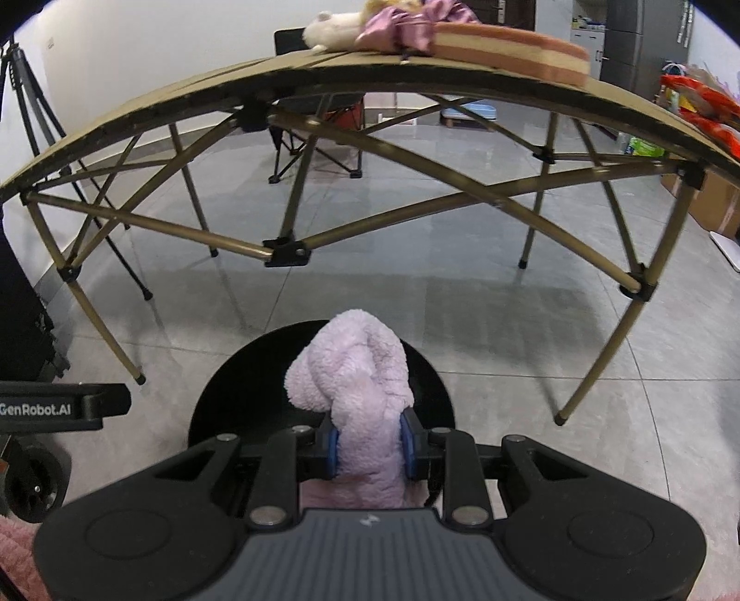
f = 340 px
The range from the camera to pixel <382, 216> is 301 millimeters.
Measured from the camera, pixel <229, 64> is 1323 millimeters away.
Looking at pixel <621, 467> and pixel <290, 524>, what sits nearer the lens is pixel <290, 524>.
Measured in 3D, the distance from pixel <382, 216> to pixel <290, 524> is 285 millimeters.
